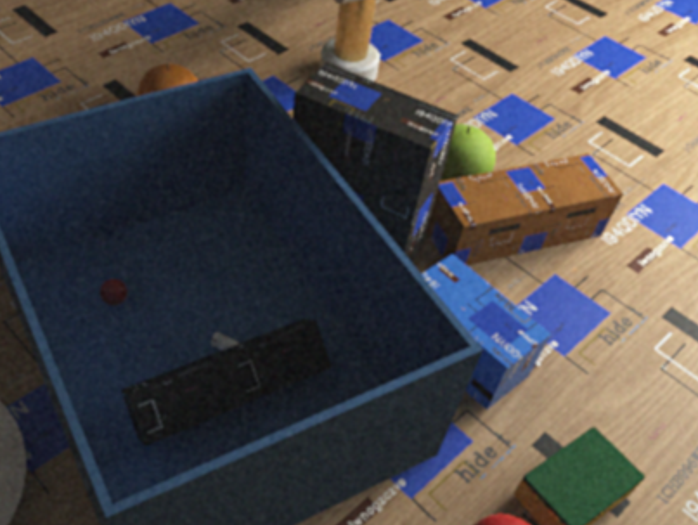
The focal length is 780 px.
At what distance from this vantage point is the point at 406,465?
702mm

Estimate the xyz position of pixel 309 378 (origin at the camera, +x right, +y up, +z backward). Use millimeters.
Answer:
(-39, -114, -763)

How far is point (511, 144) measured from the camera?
1.050 meters

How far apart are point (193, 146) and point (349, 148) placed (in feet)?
0.605

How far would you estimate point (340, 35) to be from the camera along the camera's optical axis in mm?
1055

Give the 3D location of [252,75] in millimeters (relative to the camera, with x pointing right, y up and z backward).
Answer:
(-101, 194, -804)

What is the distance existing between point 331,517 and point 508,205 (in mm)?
391

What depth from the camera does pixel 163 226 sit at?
876 mm

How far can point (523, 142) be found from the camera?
1.056 meters

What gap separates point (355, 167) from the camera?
776 mm

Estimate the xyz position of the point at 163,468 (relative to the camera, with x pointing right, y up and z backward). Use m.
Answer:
(-0.166, -0.184, -0.680)

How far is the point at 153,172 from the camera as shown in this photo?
0.832 metres

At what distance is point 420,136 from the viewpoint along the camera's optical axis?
2.391 ft

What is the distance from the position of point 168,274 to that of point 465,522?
1.289ft

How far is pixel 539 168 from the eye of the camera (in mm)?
913
